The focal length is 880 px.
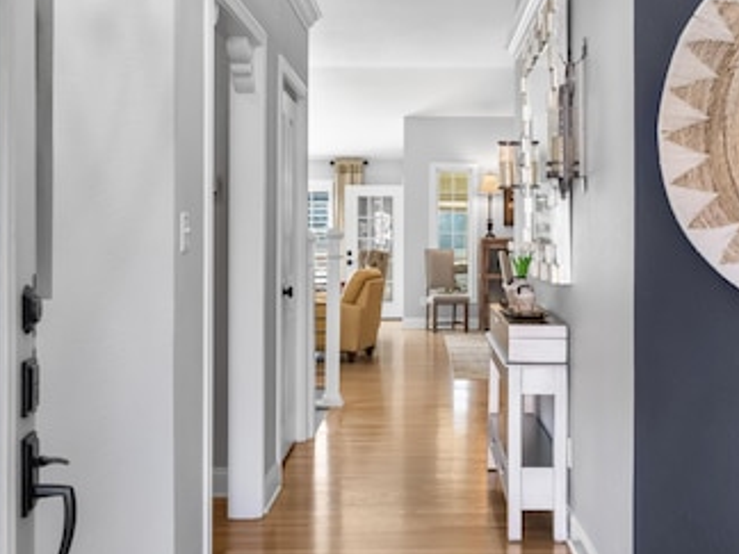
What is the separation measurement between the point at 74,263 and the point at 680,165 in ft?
5.04

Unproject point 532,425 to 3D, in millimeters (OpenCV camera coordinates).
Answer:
(783, 704, 4170)

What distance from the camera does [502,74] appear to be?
968 cm

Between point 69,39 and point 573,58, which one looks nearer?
point 69,39

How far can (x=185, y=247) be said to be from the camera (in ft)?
8.25

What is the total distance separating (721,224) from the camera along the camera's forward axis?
6.81 feet

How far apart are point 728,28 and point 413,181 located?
352 inches

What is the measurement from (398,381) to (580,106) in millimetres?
4103

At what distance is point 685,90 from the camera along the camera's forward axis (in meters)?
2.13

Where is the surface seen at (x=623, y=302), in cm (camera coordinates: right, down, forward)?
(73, 7, 245)

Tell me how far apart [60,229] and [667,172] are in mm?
1524

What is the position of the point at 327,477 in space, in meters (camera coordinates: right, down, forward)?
(-0.19, 0.94, 4.23)

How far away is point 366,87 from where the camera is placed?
1007 cm

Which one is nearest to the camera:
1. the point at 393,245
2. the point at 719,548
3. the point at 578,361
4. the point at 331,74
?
the point at 719,548

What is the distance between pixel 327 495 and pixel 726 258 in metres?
2.38

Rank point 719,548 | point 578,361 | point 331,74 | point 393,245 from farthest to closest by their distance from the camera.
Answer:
point 393,245, point 331,74, point 578,361, point 719,548

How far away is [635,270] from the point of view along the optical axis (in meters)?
2.32

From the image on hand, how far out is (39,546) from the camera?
225 cm

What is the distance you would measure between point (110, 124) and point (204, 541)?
4.25 ft

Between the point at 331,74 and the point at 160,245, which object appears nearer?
the point at 160,245

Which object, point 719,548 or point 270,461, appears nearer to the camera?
point 719,548

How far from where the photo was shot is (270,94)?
12.3 ft

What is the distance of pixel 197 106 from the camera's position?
2630 millimetres
